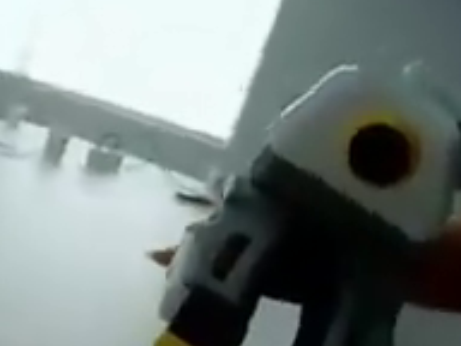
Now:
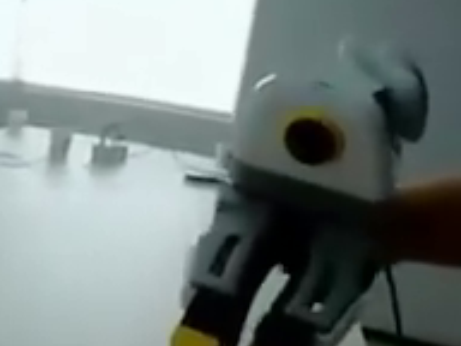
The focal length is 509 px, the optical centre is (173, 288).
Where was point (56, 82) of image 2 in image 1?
[60, 83]
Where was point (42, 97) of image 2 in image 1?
[44, 95]
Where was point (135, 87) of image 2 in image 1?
[137, 101]
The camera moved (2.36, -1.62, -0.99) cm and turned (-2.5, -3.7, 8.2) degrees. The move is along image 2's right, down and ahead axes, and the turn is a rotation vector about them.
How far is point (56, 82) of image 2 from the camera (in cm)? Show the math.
Same point in image 1: (60, 83)
Lens distortion: too large to triangulate
Depth by eye ≈ 245.0 cm
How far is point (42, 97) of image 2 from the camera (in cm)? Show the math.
Same point in image 1: (44, 95)
Lens distortion: too large to triangulate
Depth by eye ≈ 245.6 cm
